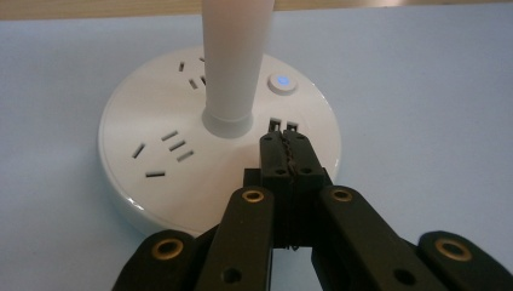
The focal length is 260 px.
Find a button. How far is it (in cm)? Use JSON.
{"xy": [282, 84], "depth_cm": 14.1}
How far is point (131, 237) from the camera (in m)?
0.119
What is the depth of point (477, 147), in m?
0.182
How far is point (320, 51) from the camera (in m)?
0.218
